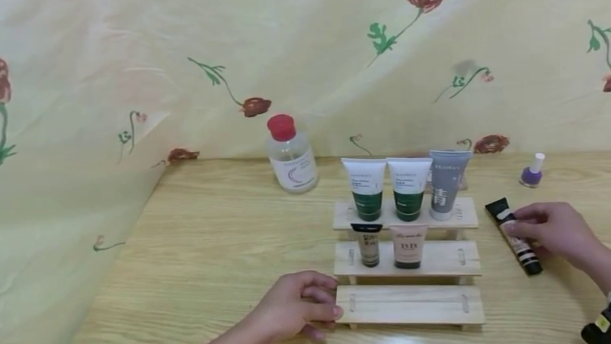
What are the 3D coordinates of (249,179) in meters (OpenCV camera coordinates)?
(-0.112, 0.016, 0.807)

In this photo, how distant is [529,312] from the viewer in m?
0.523

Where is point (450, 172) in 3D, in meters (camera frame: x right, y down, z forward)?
(0.172, 0.001, 0.442)

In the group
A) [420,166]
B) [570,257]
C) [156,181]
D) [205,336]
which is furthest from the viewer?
[156,181]

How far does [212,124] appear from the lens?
75.7cm

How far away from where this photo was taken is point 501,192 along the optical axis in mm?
659

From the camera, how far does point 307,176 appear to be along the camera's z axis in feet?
2.329

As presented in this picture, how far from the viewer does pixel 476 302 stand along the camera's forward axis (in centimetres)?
51.3

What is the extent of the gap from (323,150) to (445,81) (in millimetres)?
295

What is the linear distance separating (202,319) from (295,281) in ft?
0.570

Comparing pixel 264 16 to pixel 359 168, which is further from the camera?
pixel 264 16

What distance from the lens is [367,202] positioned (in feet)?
1.688

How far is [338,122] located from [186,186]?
1.105 feet

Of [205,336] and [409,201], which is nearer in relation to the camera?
[409,201]

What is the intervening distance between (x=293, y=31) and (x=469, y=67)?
0.278 metres

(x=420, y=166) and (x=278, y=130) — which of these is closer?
(x=420, y=166)

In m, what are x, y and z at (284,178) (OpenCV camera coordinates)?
(-0.038, 0.012, 0.721)

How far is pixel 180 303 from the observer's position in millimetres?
645

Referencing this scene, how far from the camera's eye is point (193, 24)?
557 mm

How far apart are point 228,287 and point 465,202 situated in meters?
0.394

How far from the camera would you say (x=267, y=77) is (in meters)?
0.628

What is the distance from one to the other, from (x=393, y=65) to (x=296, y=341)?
1.525 ft

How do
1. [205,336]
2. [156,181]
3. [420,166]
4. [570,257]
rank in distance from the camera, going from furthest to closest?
[156,181], [205,336], [570,257], [420,166]
